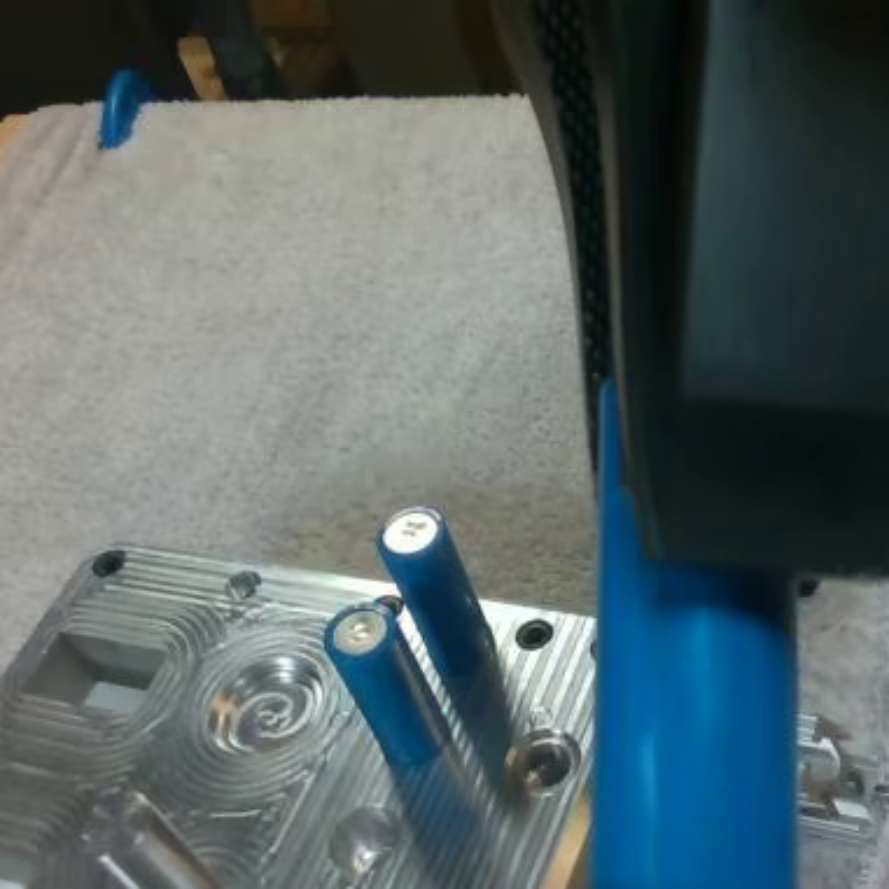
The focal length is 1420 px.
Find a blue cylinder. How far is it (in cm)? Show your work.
Pixel: (367, 647)
Edges: (354, 702), (419, 668)
Span in pixels = √((419 - 354)² + (702 - 668)²) = 73 px
Physical span ≈ 1.7 cm
Depth = focal length · physical span / span in pixels = 1420 · 1.7 / 73 = 33.1 cm
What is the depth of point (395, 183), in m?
0.63
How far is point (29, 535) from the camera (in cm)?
53.3
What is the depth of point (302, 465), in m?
0.53
